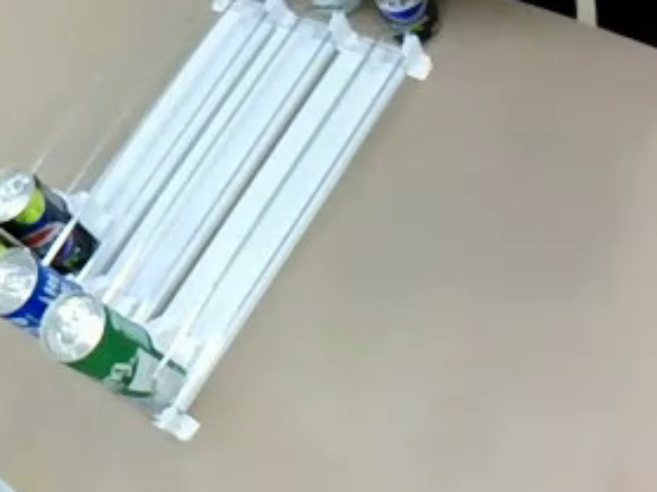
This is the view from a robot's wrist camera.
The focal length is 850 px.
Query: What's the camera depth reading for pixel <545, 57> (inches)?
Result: Estimated at 27.6 inches.
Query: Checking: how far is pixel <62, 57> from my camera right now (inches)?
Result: Roughly 34.5 inches.
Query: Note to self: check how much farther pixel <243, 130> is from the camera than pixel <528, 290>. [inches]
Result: My estimate is 5.1 inches.
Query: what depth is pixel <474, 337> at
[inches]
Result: It's 24.5 inches away.
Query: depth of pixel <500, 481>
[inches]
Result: Maybe 22.6 inches.
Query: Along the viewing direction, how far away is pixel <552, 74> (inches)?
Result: 27.2 inches.
